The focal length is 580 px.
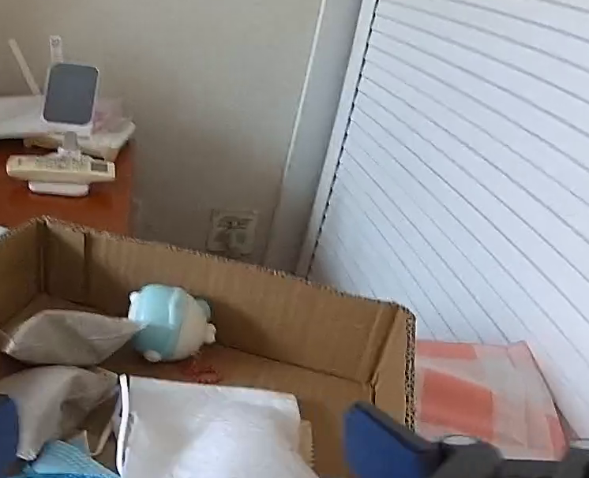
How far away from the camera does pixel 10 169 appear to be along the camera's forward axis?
644mm

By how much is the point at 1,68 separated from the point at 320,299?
733 mm

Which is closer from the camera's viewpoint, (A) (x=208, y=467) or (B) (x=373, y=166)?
(A) (x=208, y=467)

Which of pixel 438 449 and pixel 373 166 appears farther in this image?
pixel 373 166

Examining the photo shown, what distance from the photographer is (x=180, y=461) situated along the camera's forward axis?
0.257 metres

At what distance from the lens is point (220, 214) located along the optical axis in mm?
1059

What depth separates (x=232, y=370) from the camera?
1.184 feet

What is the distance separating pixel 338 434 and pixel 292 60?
0.743 metres

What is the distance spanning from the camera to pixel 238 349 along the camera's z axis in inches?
14.99

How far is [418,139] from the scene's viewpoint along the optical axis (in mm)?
724

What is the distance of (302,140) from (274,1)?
24.2 centimetres

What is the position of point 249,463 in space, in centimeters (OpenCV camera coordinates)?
(-1.7, 9.8, 24.6)

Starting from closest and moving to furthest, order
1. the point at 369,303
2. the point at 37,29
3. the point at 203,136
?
the point at 369,303 < the point at 37,29 < the point at 203,136

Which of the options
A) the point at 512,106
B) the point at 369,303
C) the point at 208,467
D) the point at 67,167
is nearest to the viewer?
the point at 208,467

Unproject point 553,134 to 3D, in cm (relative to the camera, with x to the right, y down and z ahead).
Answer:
(23.3, -9.3, 48.6)

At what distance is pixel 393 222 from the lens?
2.528 feet

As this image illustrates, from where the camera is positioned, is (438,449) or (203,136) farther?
(203,136)

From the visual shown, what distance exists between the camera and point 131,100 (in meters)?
0.921

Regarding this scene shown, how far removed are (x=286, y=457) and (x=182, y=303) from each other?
0.121m

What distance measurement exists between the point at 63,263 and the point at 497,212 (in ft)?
1.330

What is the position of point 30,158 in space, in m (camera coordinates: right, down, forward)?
(-0.325, -0.105, 0.678)

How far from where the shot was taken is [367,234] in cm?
84.5

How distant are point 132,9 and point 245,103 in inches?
9.64
